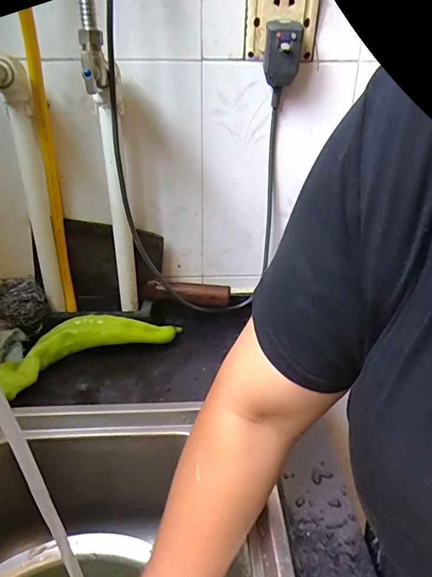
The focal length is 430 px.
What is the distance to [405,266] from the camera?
0.729ft

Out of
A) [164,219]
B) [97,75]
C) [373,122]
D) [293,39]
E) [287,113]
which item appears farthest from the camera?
[164,219]

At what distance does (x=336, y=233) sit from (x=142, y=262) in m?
0.412

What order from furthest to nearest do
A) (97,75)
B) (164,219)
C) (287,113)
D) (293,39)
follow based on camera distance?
(164,219) > (287,113) > (293,39) > (97,75)

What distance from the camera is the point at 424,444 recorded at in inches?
7.64

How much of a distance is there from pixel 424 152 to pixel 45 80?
0.454m

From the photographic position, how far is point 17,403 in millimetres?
507

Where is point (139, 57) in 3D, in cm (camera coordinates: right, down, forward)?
(-9.3, -28.0, 51.9)

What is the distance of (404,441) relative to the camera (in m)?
0.205

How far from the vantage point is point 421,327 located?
0.205 metres

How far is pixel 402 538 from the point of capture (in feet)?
0.669

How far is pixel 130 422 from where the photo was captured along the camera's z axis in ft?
1.629

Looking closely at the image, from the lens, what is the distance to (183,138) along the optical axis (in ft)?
1.844

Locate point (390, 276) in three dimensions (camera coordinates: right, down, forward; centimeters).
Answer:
(9.4, -0.6, 22.9)

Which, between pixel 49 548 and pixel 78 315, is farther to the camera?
pixel 78 315

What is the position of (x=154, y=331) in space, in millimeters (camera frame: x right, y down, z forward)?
(-86, 61, 603)

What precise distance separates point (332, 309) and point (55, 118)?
0.453 m

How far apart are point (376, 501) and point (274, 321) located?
13.0 cm

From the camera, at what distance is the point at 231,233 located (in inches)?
24.99

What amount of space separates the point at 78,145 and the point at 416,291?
482mm

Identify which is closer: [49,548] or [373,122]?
[373,122]

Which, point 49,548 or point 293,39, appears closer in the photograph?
point 49,548

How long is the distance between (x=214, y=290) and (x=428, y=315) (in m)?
0.448
